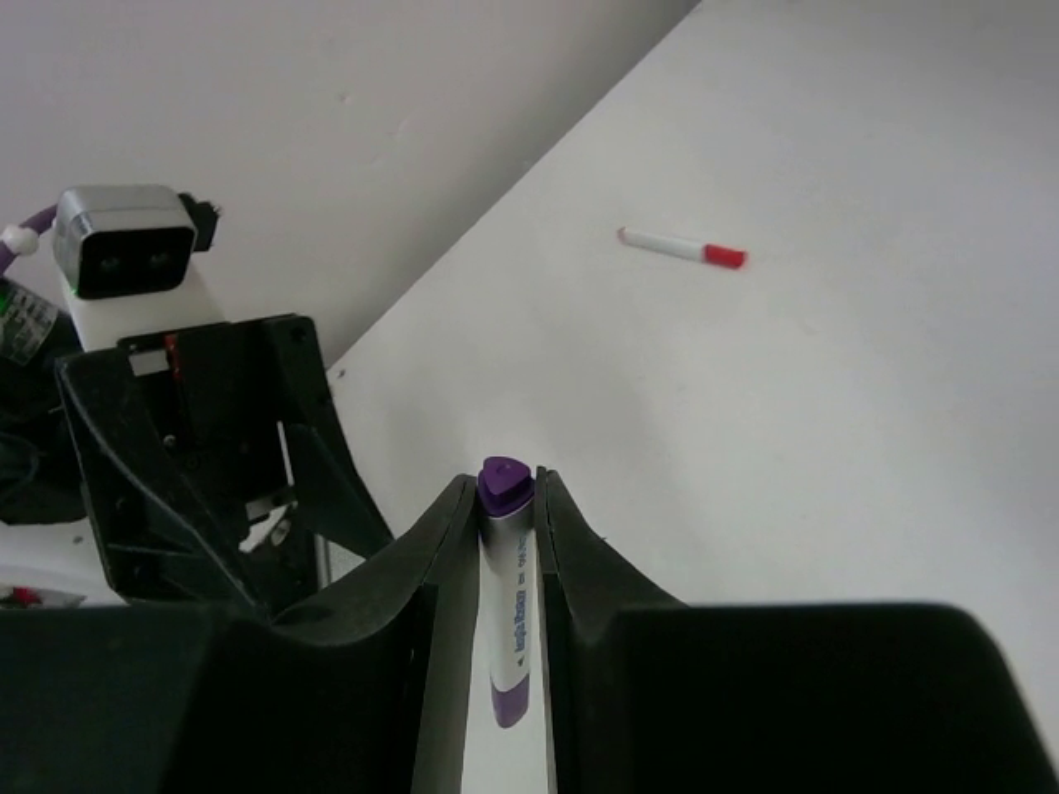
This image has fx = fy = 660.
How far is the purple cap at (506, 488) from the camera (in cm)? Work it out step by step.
Physical size ≈ 1.2 cm
Edge pixels: (506, 459), (506, 513)
Apparent size = 513 − 459 = 54 px
Distance from the camera = focal length × physical size ÷ apparent size = 660 × 1.2 ÷ 54 = 14.7 cm
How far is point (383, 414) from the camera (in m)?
0.642
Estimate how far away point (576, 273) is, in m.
0.551
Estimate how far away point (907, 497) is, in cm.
30.6
